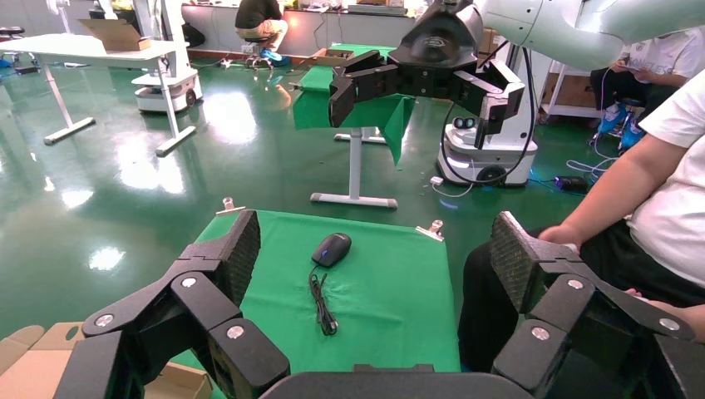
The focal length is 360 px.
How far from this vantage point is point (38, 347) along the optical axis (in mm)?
619

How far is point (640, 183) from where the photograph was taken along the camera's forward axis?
28.32 inches

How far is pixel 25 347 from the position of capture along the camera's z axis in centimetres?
62.8

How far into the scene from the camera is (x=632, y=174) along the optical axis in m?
0.726

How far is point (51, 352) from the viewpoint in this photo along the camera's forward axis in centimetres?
59.7
